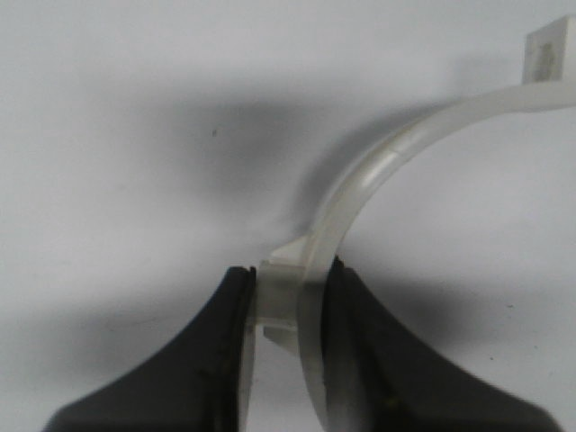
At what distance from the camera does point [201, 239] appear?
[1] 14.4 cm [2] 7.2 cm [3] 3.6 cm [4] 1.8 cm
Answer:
1
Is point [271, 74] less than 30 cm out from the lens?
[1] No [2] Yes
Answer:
2
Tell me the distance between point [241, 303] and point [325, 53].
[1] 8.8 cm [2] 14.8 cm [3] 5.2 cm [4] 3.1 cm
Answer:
1
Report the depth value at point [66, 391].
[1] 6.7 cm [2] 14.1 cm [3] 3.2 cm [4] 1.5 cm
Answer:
2
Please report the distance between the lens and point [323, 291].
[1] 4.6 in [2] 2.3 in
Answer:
1
